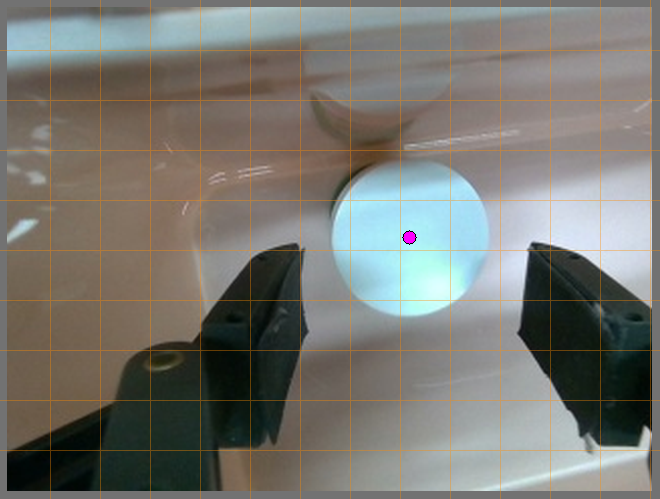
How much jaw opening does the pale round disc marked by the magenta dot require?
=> approx. 39 millimetres
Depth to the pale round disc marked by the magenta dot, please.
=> approx. 108 millimetres
